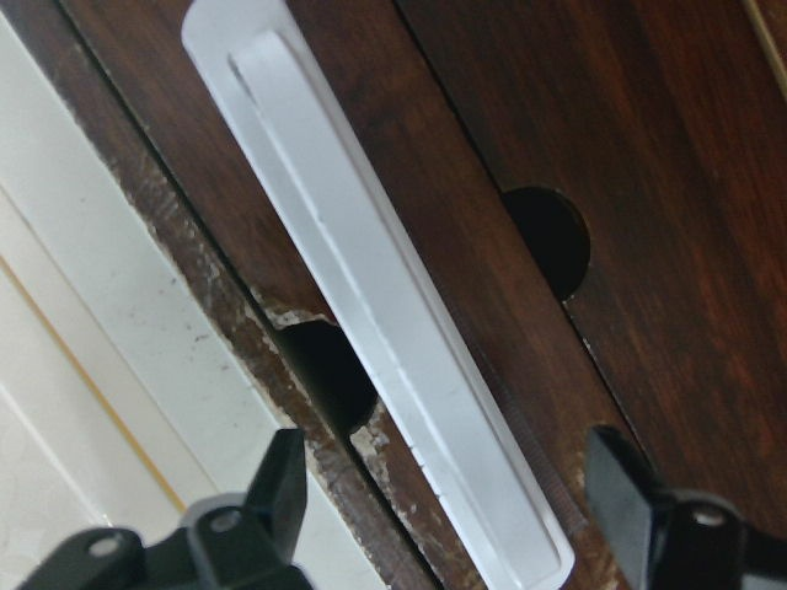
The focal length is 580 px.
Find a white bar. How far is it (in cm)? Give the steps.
Location: (255, 62)
Edges: (335, 316), (423, 269)
Span in pixels = √((423 − 335)² + (316 − 269)²) = 100 px
Physical span ≈ 2.7 cm
Depth = focal length × physical span ÷ span in pixels = 580 × 2.7 ÷ 100 = 15.7 cm
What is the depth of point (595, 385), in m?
0.188
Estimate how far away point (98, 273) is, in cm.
16.6
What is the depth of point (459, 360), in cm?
15.4
